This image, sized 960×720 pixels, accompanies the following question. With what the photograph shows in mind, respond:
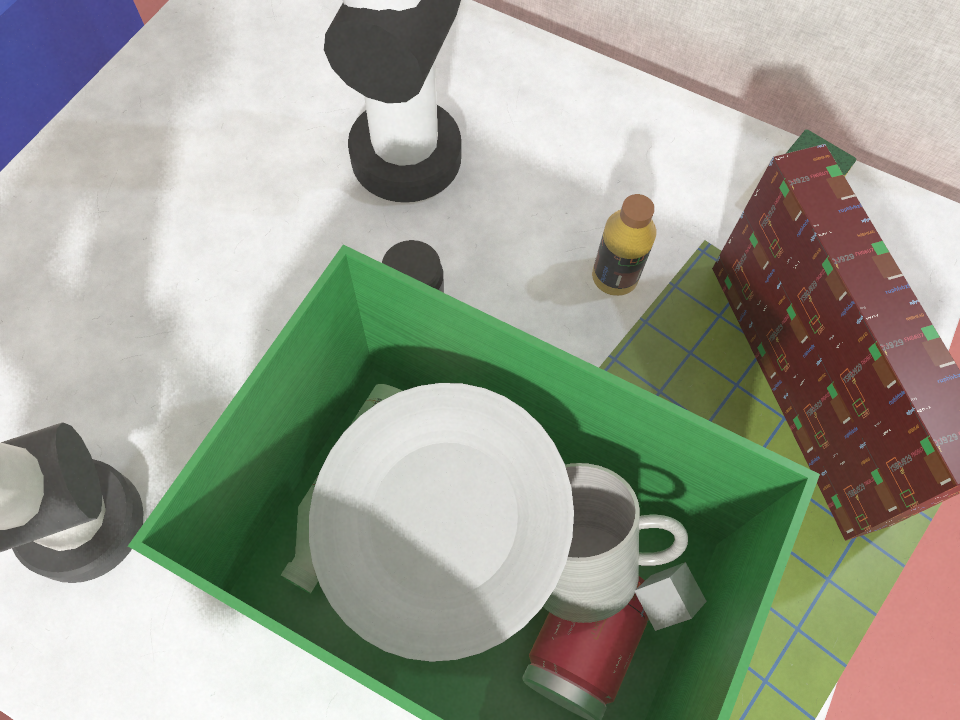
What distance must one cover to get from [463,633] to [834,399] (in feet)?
1.257

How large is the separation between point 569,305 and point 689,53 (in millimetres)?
391

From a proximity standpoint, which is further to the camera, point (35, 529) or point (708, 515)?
point (708, 515)

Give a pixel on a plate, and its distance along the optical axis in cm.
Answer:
(441, 522), 61.6 cm

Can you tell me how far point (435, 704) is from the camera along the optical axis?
0.691 meters

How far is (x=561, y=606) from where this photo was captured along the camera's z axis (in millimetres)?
627

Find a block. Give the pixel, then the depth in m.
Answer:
(670, 596), 0.628 m

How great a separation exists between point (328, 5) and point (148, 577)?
712mm

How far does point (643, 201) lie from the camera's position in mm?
763

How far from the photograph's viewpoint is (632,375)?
0.824 meters

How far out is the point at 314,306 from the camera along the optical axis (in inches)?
24.04

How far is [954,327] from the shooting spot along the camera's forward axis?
0.857 metres

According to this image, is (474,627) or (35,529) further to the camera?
(35,529)

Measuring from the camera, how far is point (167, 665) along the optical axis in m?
0.703

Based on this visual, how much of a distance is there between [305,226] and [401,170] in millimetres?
121

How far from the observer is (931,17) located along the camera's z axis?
82.5 cm

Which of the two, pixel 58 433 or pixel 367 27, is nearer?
pixel 58 433

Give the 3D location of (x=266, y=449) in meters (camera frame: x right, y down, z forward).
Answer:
(-0.170, 0.071, 0.652)

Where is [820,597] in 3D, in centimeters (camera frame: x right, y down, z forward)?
(30.7, 21.4, 73.8)
